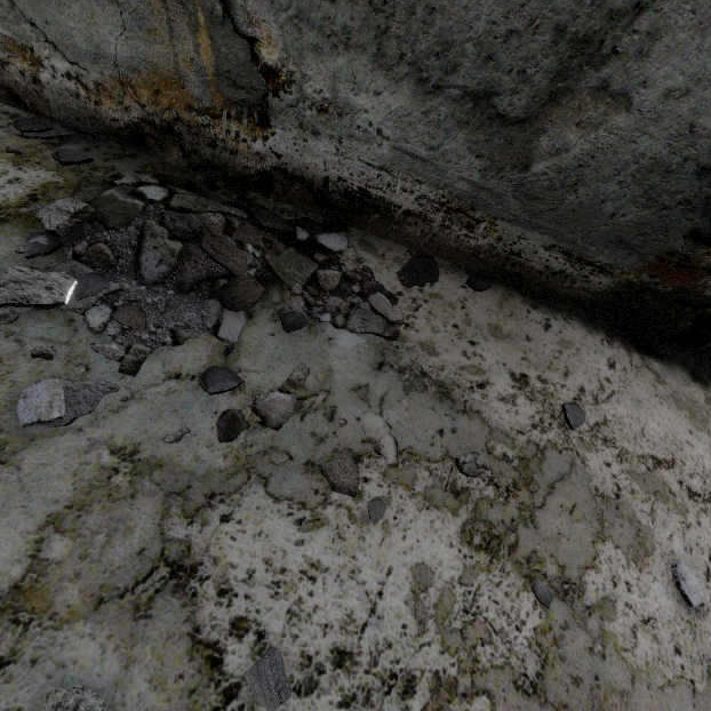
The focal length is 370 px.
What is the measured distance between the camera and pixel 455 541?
1.70 meters

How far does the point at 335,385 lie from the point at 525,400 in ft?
3.90

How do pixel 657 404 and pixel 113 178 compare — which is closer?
pixel 113 178

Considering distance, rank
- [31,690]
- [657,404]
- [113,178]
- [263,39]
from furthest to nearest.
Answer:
[657,404] → [113,178] → [263,39] → [31,690]

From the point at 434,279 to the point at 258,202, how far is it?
53.5 inches

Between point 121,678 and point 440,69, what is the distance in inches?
112

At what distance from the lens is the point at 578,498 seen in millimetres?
1979

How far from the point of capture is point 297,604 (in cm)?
142

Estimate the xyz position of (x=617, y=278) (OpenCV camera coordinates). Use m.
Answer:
(1.87, -0.55, 2.60)

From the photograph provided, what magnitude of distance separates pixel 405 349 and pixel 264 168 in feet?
5.05

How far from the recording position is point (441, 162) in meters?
2.20

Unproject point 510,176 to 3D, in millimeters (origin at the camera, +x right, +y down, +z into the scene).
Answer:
(929, -1072, 2187)

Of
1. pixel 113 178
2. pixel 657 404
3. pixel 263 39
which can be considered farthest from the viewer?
pixel 657 404

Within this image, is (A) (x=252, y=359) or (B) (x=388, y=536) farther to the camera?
(A) (x=252, y=359)

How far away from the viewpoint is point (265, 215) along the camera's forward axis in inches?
88.6

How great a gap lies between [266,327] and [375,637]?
4.96ft

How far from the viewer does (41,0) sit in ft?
6.36

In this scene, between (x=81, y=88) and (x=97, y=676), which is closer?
(x=97, y=676)

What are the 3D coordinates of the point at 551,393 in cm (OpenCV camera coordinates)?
(125, 25, 233)

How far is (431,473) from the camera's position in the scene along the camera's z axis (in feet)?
6.04

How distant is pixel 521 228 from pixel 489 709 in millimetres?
2507

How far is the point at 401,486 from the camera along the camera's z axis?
177 centimetres

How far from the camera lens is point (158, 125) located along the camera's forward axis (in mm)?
2359
